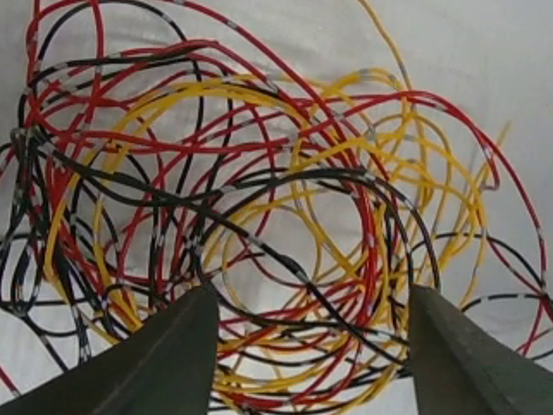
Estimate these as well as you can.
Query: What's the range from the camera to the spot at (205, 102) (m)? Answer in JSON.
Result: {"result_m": 0.221}
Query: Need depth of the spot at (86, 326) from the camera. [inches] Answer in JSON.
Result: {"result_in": 8.5}
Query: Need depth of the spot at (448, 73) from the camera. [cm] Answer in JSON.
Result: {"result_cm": 24.8}
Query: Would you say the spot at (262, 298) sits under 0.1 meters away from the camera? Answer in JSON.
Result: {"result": false}
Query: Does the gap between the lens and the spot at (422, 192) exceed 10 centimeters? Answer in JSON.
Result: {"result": true}
